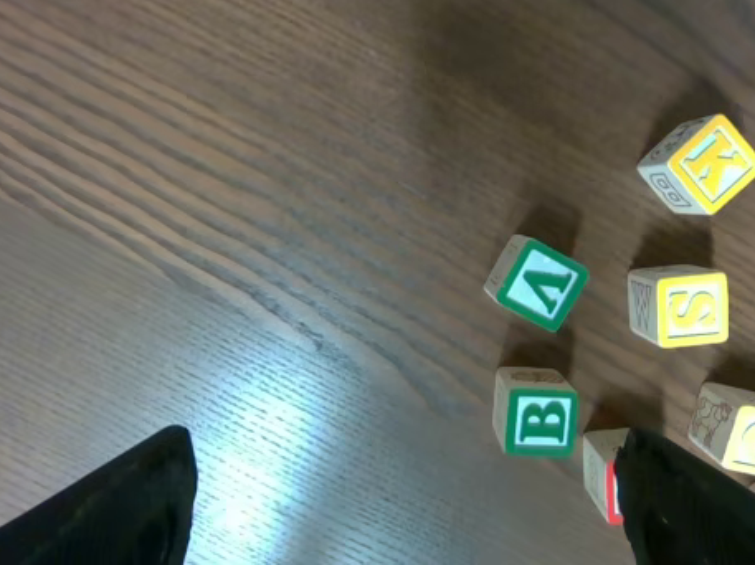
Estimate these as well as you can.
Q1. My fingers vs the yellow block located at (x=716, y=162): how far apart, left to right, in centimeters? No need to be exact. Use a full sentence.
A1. Laterally, the yellow block located at (x=716, y=162) lies away from the gripper tips by 13 centimeters right.

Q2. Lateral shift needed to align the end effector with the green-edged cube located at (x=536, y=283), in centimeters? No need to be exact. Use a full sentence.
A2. The horizontal offset in the image from the tool tip to the green-edged cube located at (x=536, y=283) is 6 centimeters right.

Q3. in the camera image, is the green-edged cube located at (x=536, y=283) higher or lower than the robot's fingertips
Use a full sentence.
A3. In the camera image, the green-edged cube located at (x=536, y=283) appears higher than the robot's fingertips.

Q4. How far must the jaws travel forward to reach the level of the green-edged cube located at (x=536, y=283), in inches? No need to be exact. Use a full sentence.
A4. Moving straight along its axis, the tool tip reaches the level of the green-edged cube located at (x=536, y=283) after 5 inches.

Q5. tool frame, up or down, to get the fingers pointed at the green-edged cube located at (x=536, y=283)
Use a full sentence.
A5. In the gripper's frame, pointing straight at the green-edged cube located at (x=536, y=283) requires the gripper to move down.

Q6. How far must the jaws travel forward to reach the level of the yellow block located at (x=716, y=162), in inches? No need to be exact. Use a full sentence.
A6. The approach depth from the fingertips to the yellow block located at (x=716, y=162) is about 6 inches.

